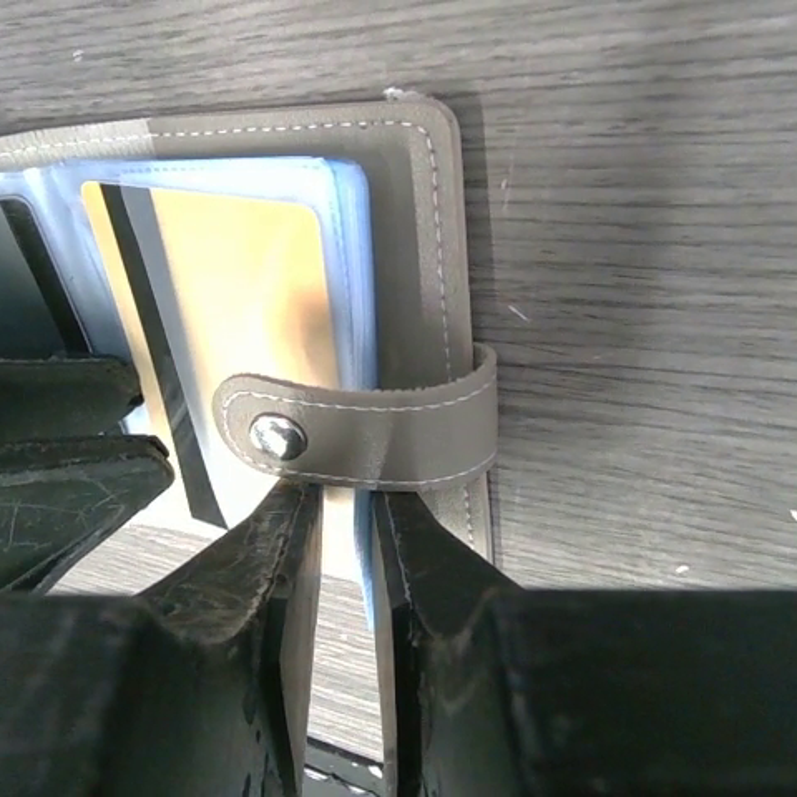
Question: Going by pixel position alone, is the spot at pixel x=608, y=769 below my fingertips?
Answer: yes

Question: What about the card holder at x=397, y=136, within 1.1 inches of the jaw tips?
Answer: no

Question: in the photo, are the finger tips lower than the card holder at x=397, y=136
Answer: yes

